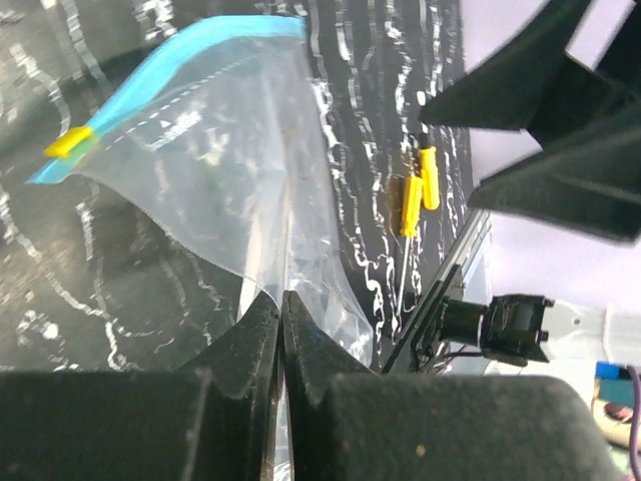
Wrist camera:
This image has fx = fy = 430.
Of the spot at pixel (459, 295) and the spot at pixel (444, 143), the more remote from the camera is the spot at pixel (459, 295).
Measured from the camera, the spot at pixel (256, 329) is 4.1 inches away.
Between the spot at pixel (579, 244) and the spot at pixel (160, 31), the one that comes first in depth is the spot at pixel (160, 31).
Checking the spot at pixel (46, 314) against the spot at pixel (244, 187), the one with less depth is the spot at pixel (46, 314).
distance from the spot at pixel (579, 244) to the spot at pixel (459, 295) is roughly 10.1 inches
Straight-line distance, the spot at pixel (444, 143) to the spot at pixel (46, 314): 21.9 inches.
